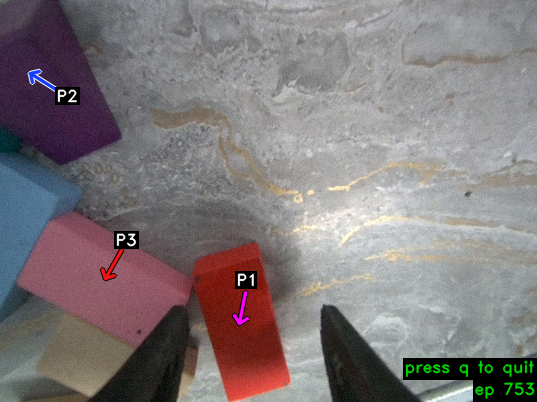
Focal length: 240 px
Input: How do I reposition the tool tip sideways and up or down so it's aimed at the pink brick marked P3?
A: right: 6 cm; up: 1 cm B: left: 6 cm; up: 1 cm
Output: B
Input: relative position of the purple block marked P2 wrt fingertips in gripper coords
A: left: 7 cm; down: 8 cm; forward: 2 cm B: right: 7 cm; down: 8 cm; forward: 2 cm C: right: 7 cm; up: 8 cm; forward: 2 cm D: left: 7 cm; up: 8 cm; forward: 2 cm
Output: D
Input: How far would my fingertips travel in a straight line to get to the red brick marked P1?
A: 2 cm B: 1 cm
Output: B
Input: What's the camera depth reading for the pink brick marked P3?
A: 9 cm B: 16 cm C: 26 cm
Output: A
